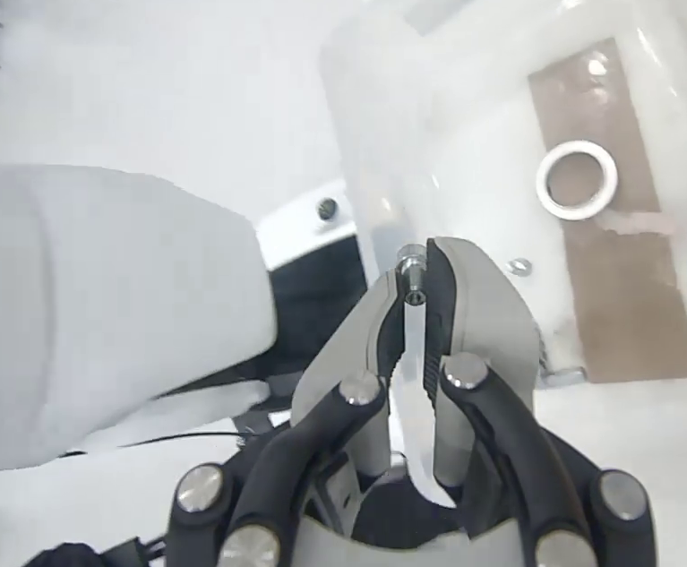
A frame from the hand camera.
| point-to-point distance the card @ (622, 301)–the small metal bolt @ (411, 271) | 19.7 centimeters |
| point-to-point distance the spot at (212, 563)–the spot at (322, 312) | 80.2 centimeters |
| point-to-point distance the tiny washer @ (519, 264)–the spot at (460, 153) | 9.6 centimeters |
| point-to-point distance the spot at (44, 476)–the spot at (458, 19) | 313.1 centimeters |
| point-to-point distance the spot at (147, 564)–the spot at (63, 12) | 294.8 centimeters |
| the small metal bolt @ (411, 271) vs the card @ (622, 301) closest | the small metal bolt |
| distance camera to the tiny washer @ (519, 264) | 28.3 centimeters |
